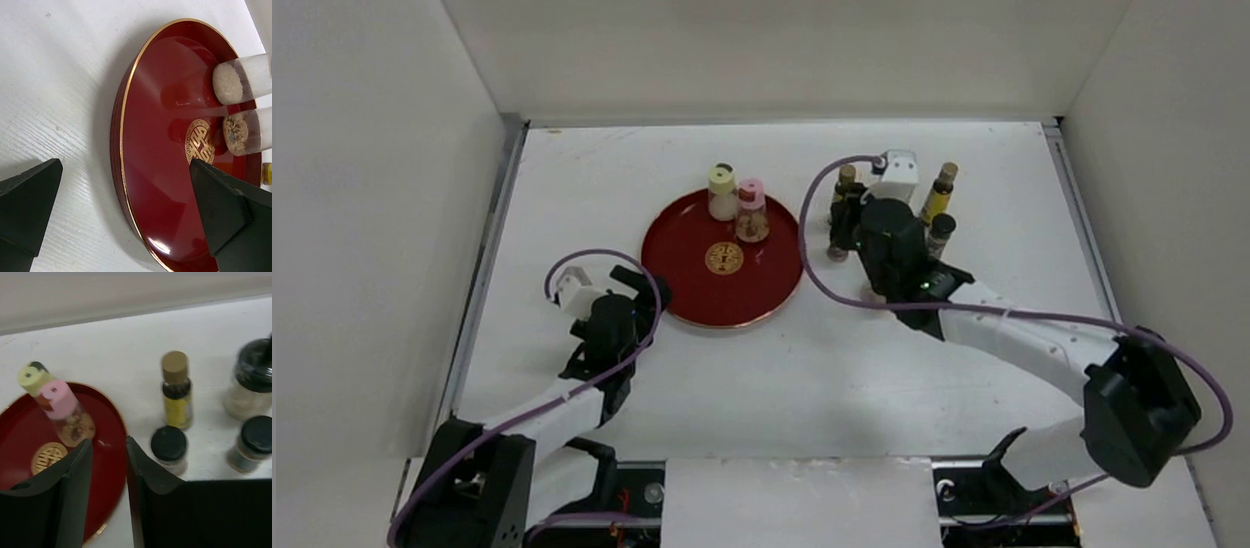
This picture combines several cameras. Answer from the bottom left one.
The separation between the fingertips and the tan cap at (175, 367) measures 12 cm.
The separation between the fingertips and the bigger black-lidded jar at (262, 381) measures 20 cm.
